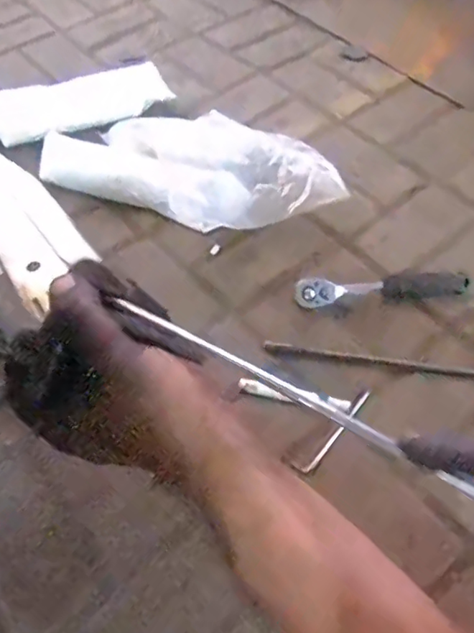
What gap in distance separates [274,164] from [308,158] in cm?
5.8

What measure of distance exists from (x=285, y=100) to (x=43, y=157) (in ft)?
1.52

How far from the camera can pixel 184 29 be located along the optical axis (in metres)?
1.29

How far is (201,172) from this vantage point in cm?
83.7

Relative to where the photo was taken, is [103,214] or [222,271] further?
[103,214]

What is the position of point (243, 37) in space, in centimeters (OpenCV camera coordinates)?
(1.4, -64.1, 127.8)

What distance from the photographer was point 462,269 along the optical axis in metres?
0.83

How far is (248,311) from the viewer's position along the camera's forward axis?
2.577 feet

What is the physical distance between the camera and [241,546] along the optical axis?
263 mm

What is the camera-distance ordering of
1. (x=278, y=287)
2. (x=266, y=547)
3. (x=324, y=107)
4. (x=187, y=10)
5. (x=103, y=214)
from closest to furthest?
(x=266, y=547) < (x=278, y=287) < (x=103, y=214) < (x=324, y=107) < (x=187, y=10)

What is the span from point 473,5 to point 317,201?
71.5cm

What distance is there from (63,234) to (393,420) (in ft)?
1.72

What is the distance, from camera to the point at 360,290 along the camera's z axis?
0.78 m

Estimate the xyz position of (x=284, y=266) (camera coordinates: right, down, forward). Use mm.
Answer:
(70, -75, 822)

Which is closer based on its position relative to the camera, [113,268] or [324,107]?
[113,268]

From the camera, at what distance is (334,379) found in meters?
0.73

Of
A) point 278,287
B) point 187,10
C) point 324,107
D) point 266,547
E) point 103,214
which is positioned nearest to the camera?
point 266,547

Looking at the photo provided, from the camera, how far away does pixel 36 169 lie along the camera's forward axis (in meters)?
0.95

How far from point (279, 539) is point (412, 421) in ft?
1.57

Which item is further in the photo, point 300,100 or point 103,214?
point 300,100

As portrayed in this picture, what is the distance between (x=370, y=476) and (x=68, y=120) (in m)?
0.84

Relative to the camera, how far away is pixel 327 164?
87.2 centimetres

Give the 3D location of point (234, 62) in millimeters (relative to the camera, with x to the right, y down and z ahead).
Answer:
(-5, -521, 1140)
